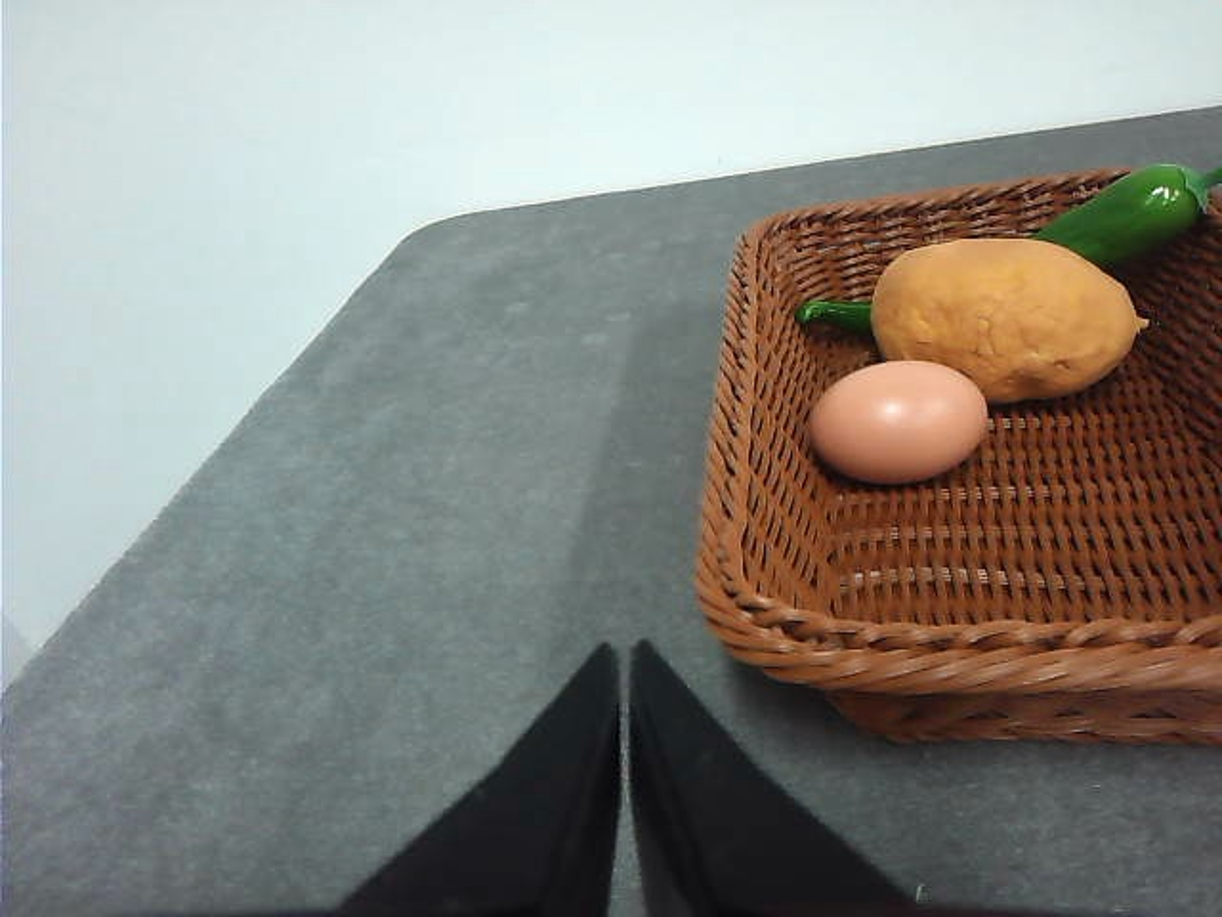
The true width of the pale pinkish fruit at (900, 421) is 60 mm.
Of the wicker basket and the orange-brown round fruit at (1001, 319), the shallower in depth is the wicker basket.
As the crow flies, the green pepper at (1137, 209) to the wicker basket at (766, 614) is 255 mm.
